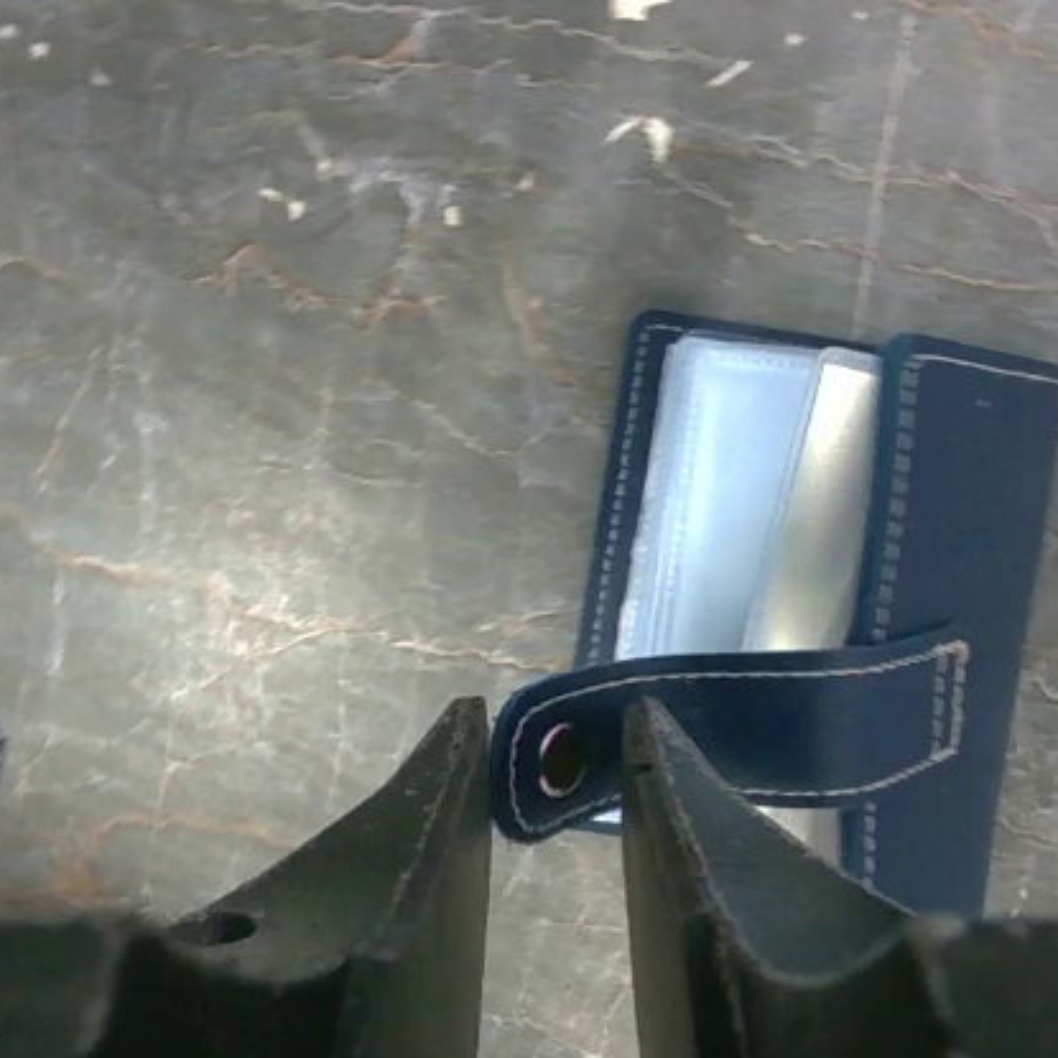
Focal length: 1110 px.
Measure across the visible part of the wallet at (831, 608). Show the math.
Physical span ~ 8.1 cm
Endpoints: (591, 569), (1024, 640)
Span in the image = sqrt((1024 - 591)**2 + (640 - 569)**2) = 439 px
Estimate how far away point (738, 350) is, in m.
0.20
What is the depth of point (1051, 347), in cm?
20.8
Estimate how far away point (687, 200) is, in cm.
21.0
